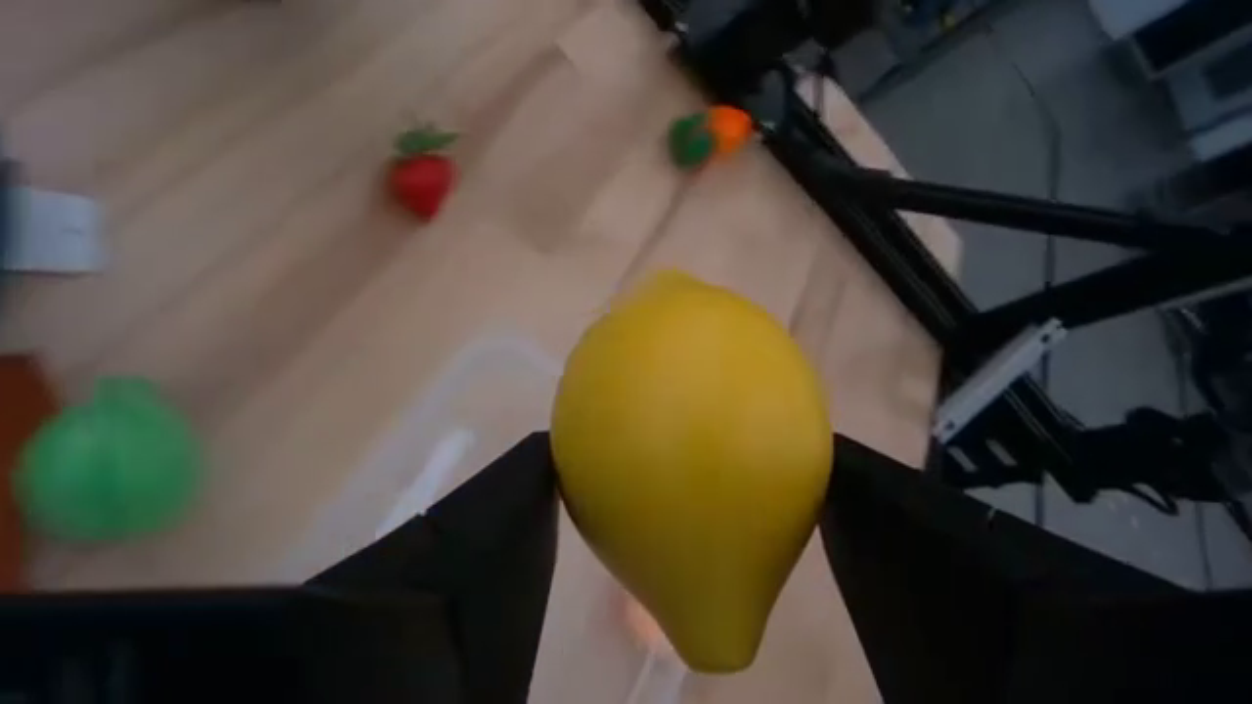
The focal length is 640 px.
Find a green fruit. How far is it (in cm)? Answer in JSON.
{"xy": [108, 460], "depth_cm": 21.0}
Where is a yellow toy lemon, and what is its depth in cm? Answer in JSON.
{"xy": [687, 460], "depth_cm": 8.4}
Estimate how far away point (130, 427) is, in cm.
21.9
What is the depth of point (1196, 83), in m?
3.836
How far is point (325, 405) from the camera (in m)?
0.298
